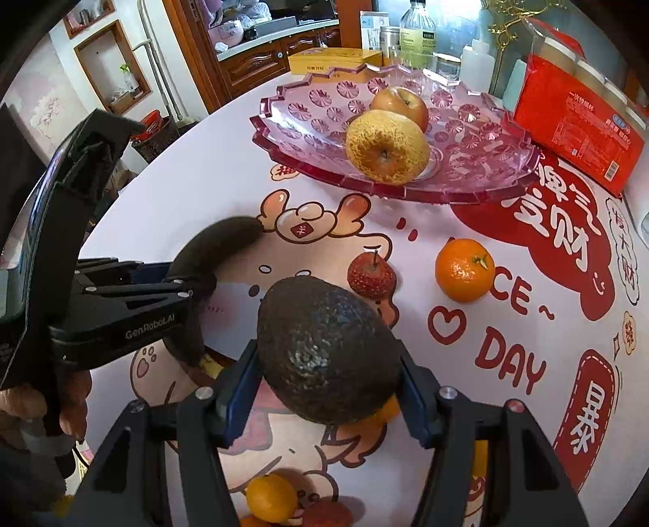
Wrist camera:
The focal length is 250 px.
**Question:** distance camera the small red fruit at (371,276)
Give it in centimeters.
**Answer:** 15.7 cm

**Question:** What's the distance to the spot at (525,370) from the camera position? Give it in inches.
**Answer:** 5.3 in

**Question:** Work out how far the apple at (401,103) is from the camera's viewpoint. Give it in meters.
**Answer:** 0.200 m

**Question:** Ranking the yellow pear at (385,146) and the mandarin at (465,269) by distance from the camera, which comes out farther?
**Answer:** the yellow pear

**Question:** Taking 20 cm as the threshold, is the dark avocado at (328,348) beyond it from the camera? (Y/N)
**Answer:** N

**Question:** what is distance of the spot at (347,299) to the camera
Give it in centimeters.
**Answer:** 10.0 cm

